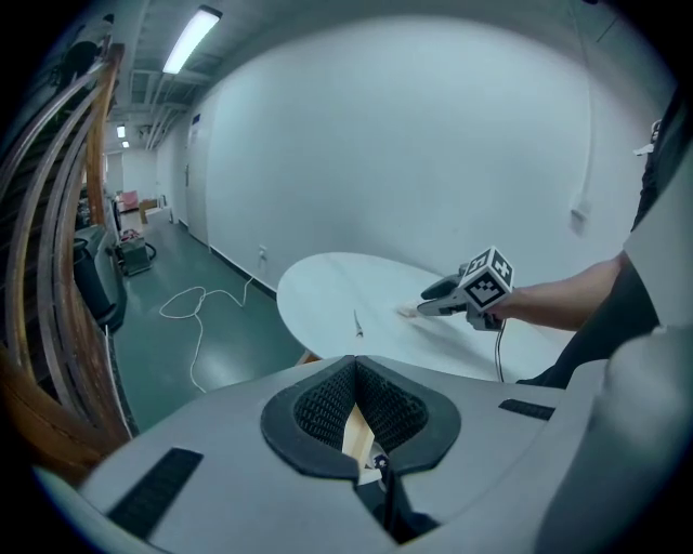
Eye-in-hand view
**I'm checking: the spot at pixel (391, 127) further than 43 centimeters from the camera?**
yes

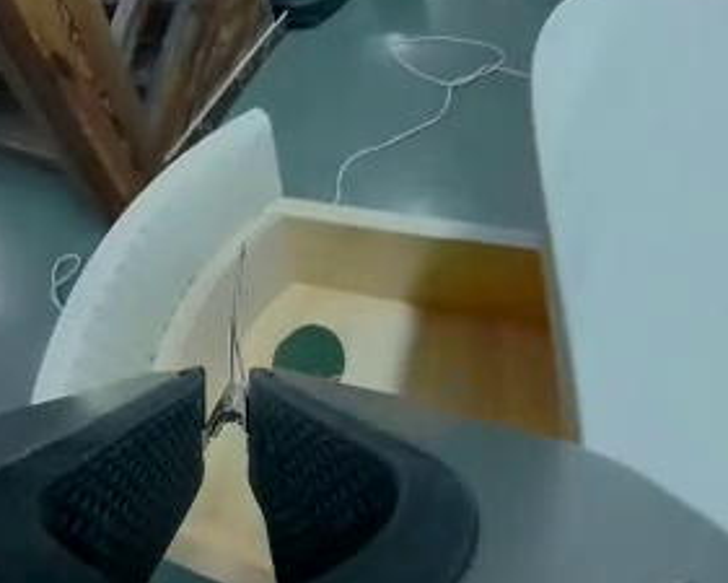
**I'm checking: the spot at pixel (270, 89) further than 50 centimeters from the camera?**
yes

